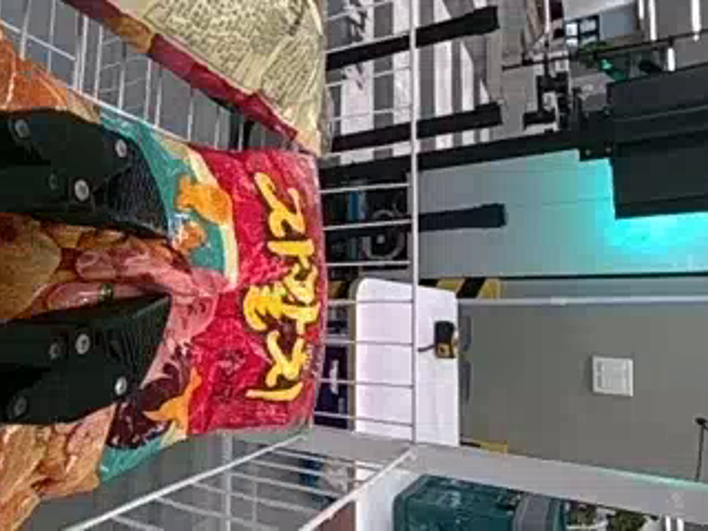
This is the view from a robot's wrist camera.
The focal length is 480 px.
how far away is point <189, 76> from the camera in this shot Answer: 24 centimeters
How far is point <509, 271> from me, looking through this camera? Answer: 187 centimeters
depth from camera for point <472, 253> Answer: 193 centimeters
